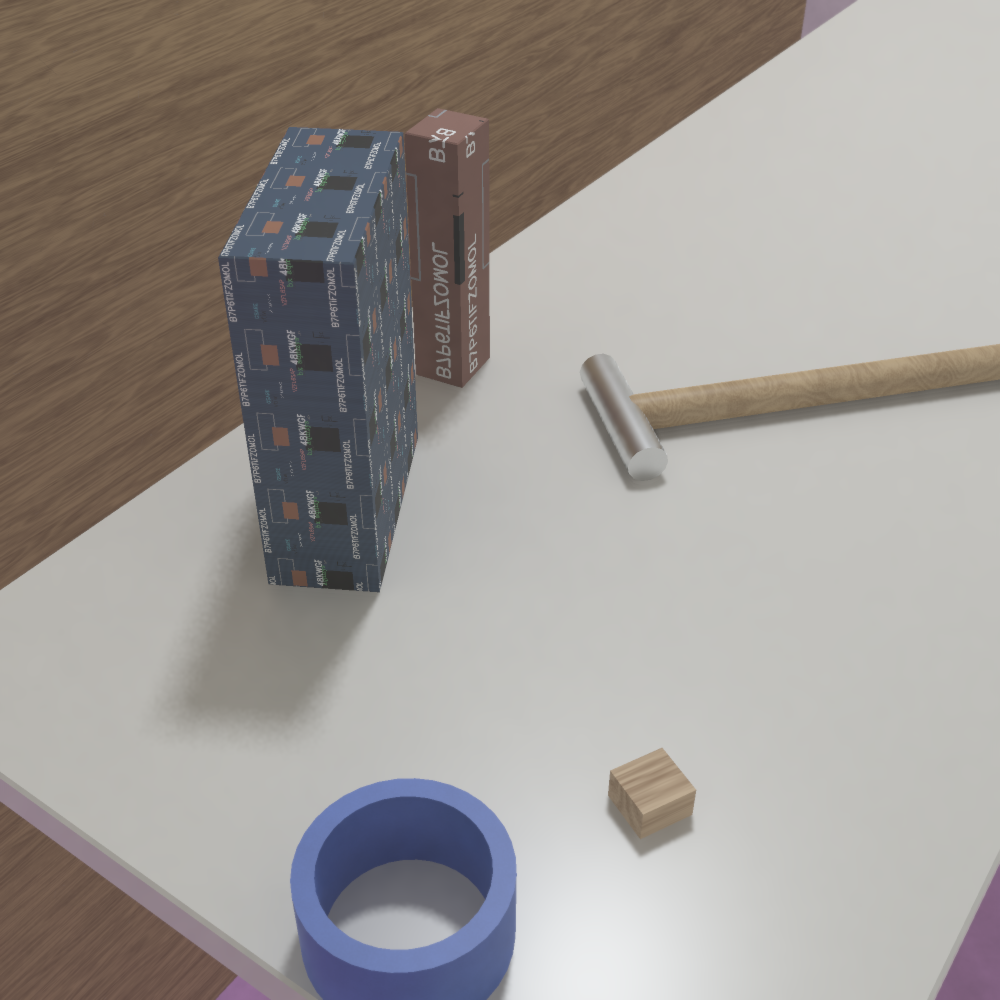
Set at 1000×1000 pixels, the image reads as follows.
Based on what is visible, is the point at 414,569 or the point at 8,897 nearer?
the point at 414,569

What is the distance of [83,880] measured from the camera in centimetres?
126.1

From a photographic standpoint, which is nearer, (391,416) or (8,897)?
(391,416)

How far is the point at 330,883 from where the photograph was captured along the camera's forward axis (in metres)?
0.581

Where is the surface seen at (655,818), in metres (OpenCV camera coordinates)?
(0.074, 0.152, 0.615)

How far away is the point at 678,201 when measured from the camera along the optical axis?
113.1 cm

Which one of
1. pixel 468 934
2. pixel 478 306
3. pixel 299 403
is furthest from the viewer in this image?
pixel 478 306

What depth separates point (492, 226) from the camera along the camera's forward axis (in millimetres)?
1432

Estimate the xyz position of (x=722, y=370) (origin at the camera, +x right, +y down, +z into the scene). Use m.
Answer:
(0.160, -0.093, 0.928)

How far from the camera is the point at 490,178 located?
139.2 centimetres

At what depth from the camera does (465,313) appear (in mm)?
877

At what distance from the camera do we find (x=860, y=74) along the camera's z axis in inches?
53.30

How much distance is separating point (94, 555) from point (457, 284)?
290 mm

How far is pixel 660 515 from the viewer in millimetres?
804

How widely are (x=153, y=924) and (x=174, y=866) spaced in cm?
86.5

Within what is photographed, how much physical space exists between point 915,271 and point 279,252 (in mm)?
610

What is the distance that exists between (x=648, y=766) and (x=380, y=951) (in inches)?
6.70
